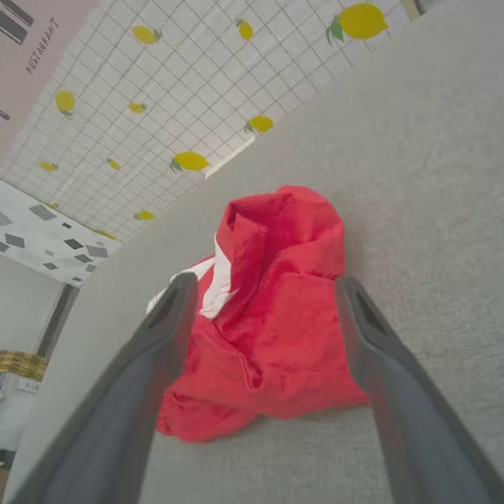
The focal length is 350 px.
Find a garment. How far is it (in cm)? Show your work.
Location: (266, 359)
Edge pixels: (232, 201), (262, 413)
Size in pixels = sqrt((262 - 232)^2 + (413 - 201)^2) = 214 px
Physical size ≈ 12.0 cm
Distance = focal length * physical size / size in pixels = 350 * 12.0 / 214 = 19.6 cm
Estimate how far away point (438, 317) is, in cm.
17.6
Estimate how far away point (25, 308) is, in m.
1.902
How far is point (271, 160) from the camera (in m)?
0.374
